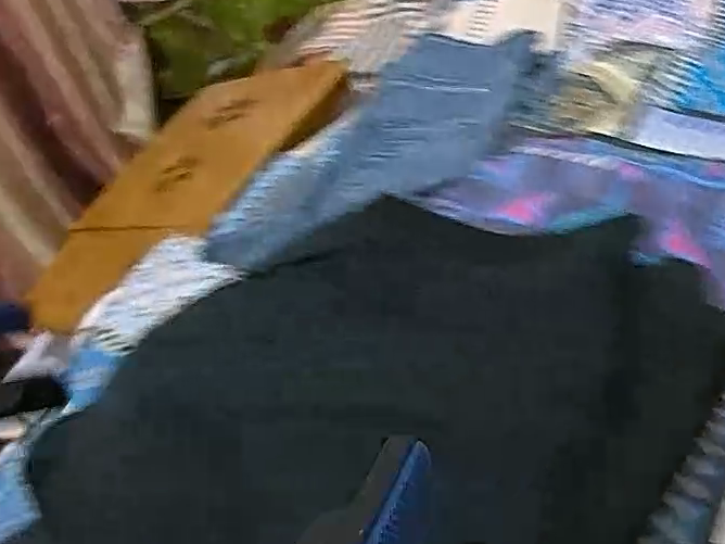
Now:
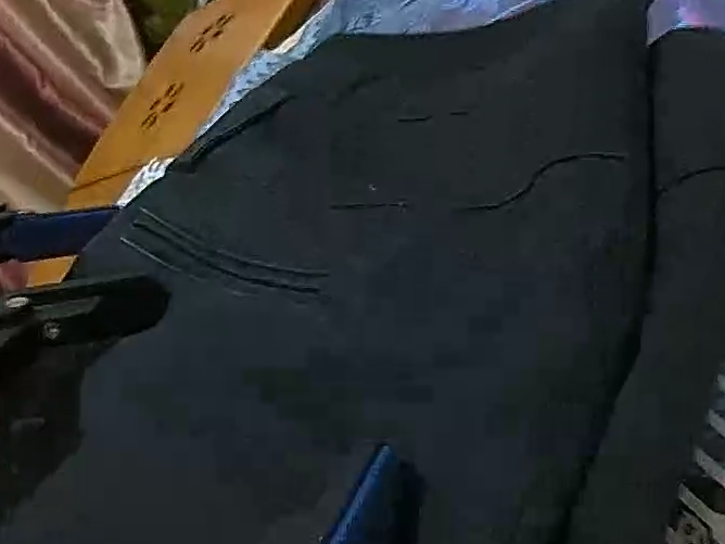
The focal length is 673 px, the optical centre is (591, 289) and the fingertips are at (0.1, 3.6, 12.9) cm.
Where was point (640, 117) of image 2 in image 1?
[622, 328]
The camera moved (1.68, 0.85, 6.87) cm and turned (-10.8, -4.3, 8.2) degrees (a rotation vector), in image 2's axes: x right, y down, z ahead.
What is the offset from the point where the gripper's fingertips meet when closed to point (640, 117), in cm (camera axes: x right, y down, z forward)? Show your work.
Same point in image 1: (622, 328)
Lens distortion: small
With the camera's turn undone = (622, 328) rotated by (10.8, 4.3, -8.2) degrees = (669, 192)
Parallax in y = 192 − 117 = 75 px
Pixels from centre = 192 − 289 = -97 px
Depth = (focal length × move down − pixels from centre × move ahead) ÷ parallax = (673 × 0.85 − (-97) × 6.87) ÷ 75 = (572.05 − (-666.39)) ÷ 75 = 1238.44 ÷ 75 = 16.5 cm
Right of the camera = (x − centre x) × depth ÷ focal length = (640 − 591) × 16.5 ÷ 673 = 1.2 cm
Down from the camera = (y − centre y) × depth ÷ focal length = (117 − 289) × 16.5 ÷ 673 = -4.2 cm
Offset = (right, down, depth) − fingertips = (1.2, -4.2, 16.5) − (0.1, 3.6, 12.9) = (1.1, -7.8, 3.6) cm
Would the fingertips close on that exact spot? no
